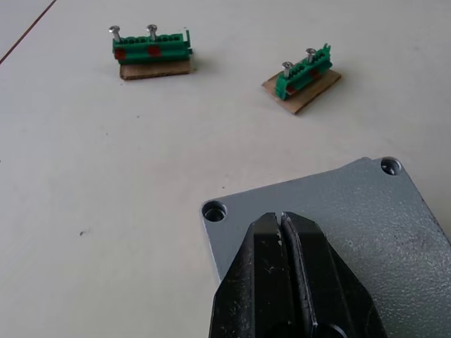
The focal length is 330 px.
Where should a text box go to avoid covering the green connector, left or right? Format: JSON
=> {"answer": "left"}
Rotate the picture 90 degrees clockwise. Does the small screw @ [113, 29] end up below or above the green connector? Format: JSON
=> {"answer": "above"}
